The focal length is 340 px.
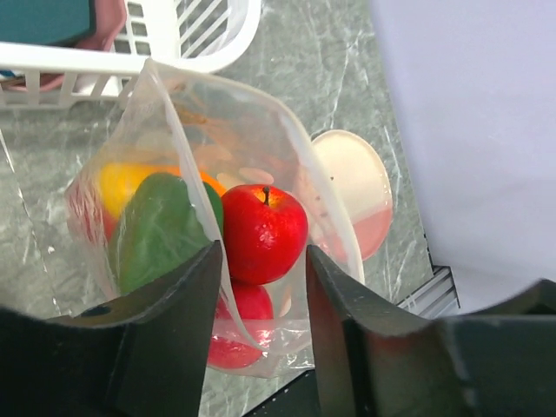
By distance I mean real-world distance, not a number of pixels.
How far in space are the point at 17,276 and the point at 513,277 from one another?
2.402 feet

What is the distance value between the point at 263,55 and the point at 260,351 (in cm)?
39.9

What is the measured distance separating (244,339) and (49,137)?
26.6 centimetres

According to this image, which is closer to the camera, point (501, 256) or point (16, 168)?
point (16, 168)

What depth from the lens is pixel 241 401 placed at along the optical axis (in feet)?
1.339

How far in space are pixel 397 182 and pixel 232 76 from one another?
361 millimetres

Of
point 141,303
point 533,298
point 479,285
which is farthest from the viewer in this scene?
point 479,285

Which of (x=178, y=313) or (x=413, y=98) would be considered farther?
(x=413, y=98)

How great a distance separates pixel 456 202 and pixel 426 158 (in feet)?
0.336

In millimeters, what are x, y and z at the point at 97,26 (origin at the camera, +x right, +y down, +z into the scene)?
(-153, -158, 288)

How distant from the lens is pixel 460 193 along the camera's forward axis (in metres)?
0.639

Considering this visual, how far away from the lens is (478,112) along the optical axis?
1.890 ft

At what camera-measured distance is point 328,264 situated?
11.6 centimetres

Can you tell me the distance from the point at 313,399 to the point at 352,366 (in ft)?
1.533

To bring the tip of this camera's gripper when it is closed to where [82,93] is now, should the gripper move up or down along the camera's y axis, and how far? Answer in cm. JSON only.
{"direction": "up", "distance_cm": 11.6}

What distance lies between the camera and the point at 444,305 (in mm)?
683

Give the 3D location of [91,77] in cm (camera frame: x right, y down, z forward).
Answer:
(-15.2, -10.9, 27.7)

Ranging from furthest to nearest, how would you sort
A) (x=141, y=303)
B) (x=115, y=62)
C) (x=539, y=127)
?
(x=539, y=127)
(x=115, y=62)
(x=141, y=303)

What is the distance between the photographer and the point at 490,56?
53.9 centimetres

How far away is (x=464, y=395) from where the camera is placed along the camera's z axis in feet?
0.106

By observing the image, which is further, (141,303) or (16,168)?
(16,168)

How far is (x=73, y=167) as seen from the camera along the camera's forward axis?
0.330m

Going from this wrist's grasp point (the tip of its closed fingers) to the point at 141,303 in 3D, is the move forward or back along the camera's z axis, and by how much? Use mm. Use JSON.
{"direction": "back", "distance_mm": 68}

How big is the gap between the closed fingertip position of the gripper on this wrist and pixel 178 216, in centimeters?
7.6

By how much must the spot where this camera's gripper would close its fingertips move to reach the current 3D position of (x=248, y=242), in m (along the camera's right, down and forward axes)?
(-0.014, 0.005, 0.089)

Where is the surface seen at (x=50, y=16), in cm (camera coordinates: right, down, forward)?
(-16.9, -14.6, 25.2)

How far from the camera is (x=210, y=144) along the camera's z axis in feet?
0.790
